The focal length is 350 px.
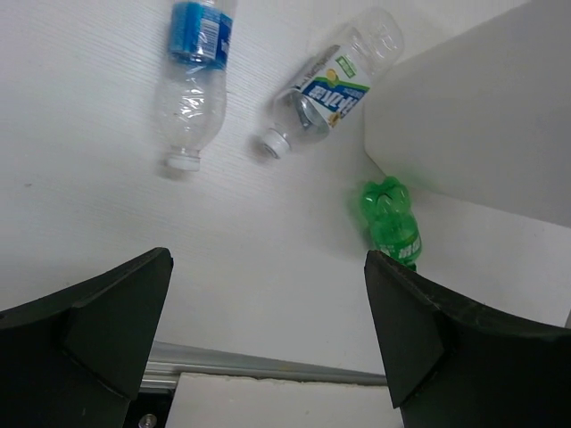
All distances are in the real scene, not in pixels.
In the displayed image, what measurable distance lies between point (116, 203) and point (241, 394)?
0.286 meters

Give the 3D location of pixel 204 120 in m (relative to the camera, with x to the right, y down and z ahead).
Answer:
(-0.077, -0.101, 0.364)

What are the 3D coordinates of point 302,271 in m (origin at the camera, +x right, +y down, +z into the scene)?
(0.032, 0.071, 0.459)

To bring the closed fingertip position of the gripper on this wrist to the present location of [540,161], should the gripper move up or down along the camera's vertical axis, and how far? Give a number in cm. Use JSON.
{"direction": "up", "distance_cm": 5.7}

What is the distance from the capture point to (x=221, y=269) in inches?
16.39

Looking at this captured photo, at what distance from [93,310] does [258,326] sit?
14.84 inches

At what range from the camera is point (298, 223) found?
17.50 inches

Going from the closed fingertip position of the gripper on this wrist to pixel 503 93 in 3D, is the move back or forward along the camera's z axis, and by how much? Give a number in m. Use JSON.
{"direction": "forward", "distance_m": 0.114}

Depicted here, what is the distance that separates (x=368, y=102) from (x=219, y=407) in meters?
0.434

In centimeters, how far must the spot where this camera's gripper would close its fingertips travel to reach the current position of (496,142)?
23.6

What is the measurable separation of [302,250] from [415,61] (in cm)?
25.6

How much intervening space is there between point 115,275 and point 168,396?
1.223 feet

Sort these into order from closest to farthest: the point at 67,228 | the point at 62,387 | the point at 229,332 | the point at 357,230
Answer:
1. the point at 62,387
2. the point at 67,228
3. the point at 229,332
4. the point at 357,230

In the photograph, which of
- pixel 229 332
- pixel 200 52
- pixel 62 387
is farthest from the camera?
pixel 229 332

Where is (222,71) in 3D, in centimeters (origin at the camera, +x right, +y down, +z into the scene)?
(-5.4, -14.1, 33.8)

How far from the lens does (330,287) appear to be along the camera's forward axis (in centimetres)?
48.0

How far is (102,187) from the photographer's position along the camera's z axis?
0.354 metres

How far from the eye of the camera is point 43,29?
12.35 inches

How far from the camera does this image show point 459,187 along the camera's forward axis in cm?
34.7

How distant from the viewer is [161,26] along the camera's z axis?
348 millimetres

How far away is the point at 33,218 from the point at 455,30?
572 millimetres

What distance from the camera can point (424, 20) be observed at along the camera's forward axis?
18.23 inches

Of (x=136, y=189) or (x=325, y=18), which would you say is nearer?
(x=136, y=189)

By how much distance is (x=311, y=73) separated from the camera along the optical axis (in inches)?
14.19

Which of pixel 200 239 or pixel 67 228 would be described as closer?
pixel 67 228

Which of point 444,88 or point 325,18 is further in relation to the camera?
point 325,18

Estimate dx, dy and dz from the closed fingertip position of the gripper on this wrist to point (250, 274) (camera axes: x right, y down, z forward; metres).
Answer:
(-0.030, 0.053, 0.282)
